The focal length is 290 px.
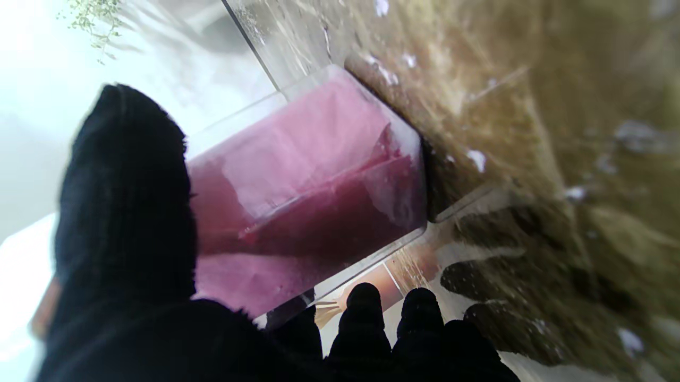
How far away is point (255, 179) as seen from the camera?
9.1cm

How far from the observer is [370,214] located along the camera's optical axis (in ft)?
0.307

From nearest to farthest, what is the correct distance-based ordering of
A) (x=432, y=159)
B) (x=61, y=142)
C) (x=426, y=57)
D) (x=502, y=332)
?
(x=426, y=57) → (x=432, y=159) → (x=502, y=332) → (x=61, y=142)

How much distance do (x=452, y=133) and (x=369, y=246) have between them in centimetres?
4.9

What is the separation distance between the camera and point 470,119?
6.1 centimetres

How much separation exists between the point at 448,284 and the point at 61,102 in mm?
708

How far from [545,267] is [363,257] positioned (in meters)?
0.055

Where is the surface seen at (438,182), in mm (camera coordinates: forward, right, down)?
(94, 30, -4)

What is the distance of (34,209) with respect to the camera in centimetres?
48.4

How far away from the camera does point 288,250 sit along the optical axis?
0.300ft

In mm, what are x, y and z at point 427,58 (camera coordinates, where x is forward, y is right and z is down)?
(64, 18, -30)

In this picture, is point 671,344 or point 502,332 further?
point 502,332

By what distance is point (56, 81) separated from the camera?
52.1 centimetres

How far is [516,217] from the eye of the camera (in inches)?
2.56

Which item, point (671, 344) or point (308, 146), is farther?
point (308, 146)

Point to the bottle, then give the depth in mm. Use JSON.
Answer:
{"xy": [319, 180], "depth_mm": 86}

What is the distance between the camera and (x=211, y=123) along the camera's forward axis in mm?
525

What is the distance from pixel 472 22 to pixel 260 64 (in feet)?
1.860
